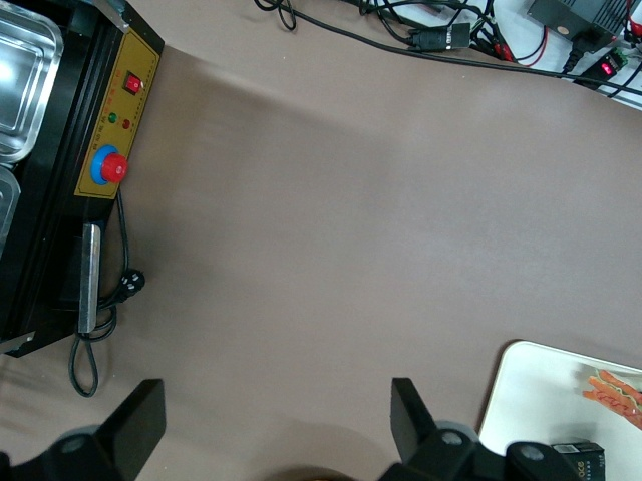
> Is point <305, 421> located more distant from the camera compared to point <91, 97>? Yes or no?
yes
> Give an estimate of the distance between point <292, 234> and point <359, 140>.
Point <292, 234> and point <359, 140> sit about 16.9 cm from each other.
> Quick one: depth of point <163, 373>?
Seen from the camera, point <163, 373> lies at a depth of 59.7 cm.
